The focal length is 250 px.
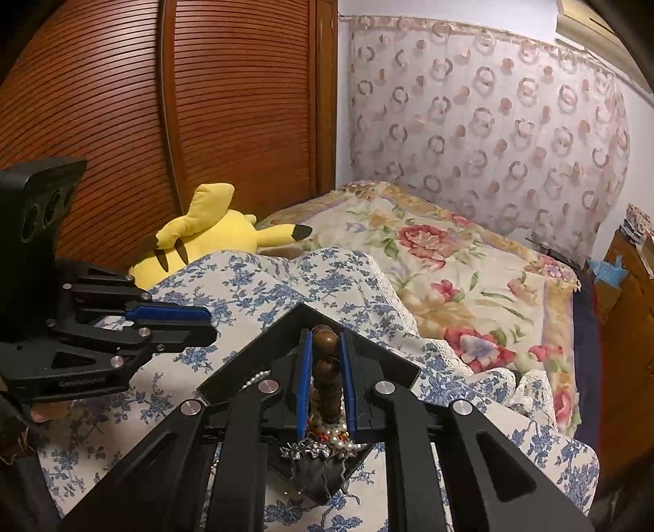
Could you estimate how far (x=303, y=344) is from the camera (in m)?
0.109

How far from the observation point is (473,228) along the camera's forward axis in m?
1.046

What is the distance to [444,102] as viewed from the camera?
52.48 inches

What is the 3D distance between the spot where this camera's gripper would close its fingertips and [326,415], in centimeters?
6.7

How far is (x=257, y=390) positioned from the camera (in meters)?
0.076

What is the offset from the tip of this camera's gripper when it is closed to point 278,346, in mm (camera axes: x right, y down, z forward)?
(-46, 30, 102)

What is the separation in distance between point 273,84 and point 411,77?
4.020 feet

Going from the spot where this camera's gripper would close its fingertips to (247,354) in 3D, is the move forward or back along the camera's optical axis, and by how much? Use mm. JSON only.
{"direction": "forward", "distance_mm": 70}

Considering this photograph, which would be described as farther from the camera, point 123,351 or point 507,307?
point 507,307

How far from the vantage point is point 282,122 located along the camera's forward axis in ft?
3.099

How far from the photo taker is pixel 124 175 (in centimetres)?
55.6

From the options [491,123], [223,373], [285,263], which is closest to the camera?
[223,373]

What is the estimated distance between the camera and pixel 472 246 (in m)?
0.945

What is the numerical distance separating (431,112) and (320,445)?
1996 millimetres

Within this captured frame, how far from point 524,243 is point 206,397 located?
2.097m

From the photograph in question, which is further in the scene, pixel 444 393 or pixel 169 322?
pixel 444 393

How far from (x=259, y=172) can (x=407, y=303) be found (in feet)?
2.576

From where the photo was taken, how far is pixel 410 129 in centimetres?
160.8

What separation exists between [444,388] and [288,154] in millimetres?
1119

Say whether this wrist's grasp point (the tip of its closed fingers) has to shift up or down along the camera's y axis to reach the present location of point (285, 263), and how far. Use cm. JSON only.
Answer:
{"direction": "up", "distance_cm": 7.0}

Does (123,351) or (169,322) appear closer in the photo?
(123,351)

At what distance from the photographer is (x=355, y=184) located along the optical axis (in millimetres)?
1293

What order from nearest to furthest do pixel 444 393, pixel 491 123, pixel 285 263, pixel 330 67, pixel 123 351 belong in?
pixel 123 351 < pixel 444 393 < pixel 285 263 < pixel 491 123 < pixel 330 67

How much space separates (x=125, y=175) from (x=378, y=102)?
1.837 metres

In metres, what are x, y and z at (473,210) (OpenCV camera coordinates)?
(1.129, -0.498, 1.635)

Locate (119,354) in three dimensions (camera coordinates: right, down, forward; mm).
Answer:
(-102, 39, 89)

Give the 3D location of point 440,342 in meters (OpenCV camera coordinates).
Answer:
(0.274, 0.158, 0.545)
